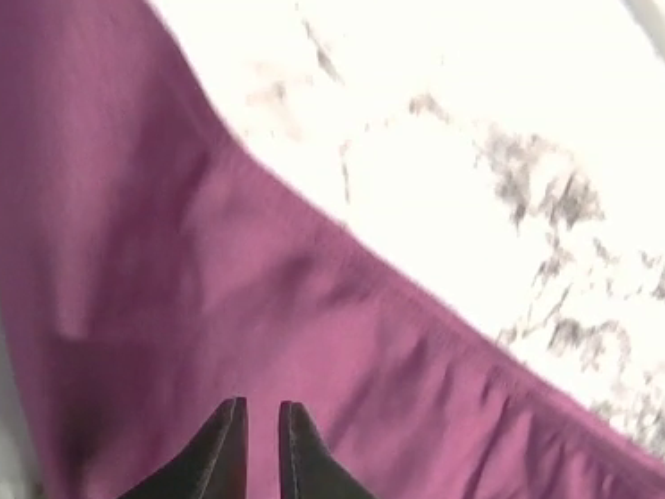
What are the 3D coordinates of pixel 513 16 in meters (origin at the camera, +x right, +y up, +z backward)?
(0.058, 0.073, -0.235)

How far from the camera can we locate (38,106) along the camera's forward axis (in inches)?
5.13

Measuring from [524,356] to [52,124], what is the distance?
205 millimetres

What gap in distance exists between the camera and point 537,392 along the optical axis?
286 millimetres

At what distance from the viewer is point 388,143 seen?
0.20 meters

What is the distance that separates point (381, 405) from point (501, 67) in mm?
115

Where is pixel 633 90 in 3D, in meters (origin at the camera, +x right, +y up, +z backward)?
(0.122, 0.064, -0.300)

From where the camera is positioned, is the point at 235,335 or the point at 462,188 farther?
the point at 462,188

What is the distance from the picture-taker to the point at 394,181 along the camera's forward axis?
208 mm

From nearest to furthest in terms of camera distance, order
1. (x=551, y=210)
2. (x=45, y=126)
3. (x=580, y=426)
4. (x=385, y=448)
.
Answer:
1. (x=45, y=126)
2. (x=385, y=448)
3. (x=551, y=210)
4. (x=580, y=426)

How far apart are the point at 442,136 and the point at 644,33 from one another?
0.13 meters

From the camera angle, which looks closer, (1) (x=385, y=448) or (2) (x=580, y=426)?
(1) (x=385, y=448)

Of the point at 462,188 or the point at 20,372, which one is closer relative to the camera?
the point at 20,372

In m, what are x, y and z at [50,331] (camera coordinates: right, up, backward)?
(-0.058, -0.017, -0.139)

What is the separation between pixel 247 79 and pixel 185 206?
1.34 inches

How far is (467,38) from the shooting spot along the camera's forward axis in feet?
0.72

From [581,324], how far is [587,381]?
0.03 m

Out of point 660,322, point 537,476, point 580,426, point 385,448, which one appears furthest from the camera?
point 660,322

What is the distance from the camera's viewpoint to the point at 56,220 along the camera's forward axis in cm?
13.6

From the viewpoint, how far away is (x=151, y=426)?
15.9 centimetres

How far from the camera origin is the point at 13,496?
0.463ft

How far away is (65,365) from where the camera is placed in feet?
0.47

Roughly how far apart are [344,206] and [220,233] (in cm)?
4.3
